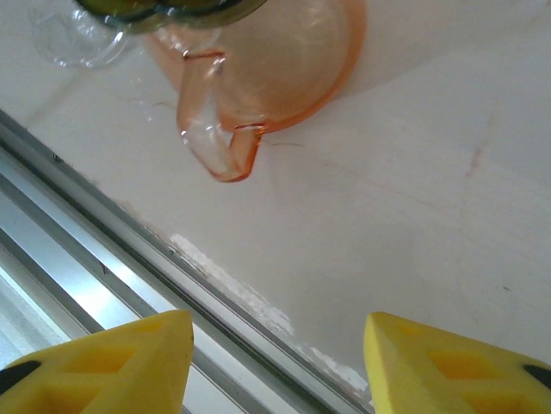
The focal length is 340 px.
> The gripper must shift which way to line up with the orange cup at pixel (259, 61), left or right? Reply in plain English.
Measured against the claw, the orange cup at pixel (259, 61) lies left.
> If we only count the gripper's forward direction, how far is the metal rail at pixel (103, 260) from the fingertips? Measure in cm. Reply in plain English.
Along the tool axis, the metal rail at pixel (103, 260) sits beyond the tool tip by 9.6 cm.
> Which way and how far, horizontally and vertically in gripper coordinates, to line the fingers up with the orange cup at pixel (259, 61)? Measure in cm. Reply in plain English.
To center the orange cup at pixel (259, 61) on the tool axis, the gripper moves 1.0 cm to the left and 6.1 cm up.
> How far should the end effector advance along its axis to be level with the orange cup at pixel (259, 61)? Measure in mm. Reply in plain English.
For the fingertips to be even with the orange cup at pixel (259, 61), the arm must advance 126 mm.
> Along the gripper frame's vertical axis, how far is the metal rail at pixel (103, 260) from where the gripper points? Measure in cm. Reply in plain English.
For the arm to point straight at the metal rail at pixel (103, 260), its up/down shift in the tool frame is 4.6 cm down.
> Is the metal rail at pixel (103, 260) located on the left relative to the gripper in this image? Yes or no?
yes
